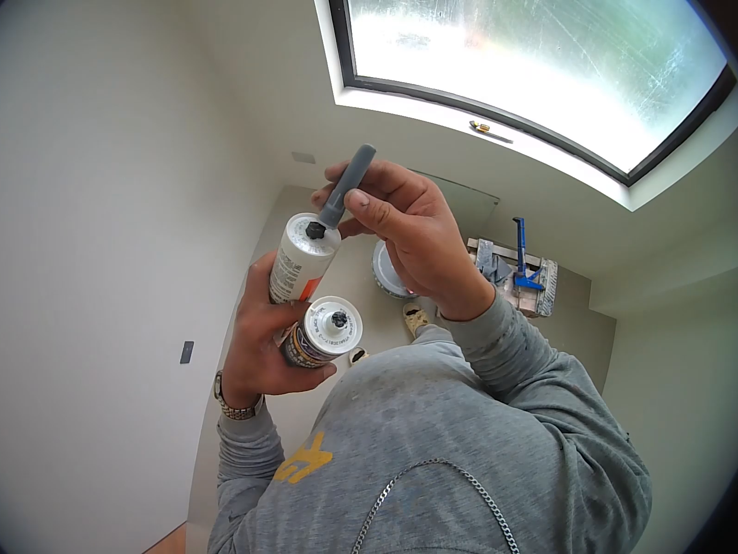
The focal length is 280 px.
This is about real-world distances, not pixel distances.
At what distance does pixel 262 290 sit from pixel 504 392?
32.5cm

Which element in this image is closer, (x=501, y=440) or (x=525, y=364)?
(x=501, y=440)

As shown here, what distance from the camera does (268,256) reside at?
269 mm

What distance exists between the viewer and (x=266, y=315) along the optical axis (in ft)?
0.818

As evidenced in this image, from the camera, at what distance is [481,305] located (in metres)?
0.255

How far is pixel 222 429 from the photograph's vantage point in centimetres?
30.0

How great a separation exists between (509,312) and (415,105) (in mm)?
929

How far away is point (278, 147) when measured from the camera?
3.907 ft

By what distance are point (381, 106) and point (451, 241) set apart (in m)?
0.925

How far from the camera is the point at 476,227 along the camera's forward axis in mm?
1384

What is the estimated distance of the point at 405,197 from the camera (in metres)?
0.222

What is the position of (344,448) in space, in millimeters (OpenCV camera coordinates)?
(-20, 167, 240)

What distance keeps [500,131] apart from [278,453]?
3.650ft

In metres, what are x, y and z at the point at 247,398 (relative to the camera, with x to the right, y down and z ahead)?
(-0.135, 0.139, 0.278)

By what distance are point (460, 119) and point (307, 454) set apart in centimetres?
105.2

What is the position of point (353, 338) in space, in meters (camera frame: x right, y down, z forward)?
(-0.012, 0.049, 0.224)

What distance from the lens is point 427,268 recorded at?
0.214 meters

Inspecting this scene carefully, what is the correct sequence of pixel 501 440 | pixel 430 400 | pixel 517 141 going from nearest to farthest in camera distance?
1. pixel 501 440
2. pixel 430 400
3. pixel 517 141

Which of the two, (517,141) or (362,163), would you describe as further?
(517,141)

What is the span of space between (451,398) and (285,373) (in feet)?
0.543

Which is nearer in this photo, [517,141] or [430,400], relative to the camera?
[430,400]

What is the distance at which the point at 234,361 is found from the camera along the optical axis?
26.1 cm

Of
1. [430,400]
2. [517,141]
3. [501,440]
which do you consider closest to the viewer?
[501,440]
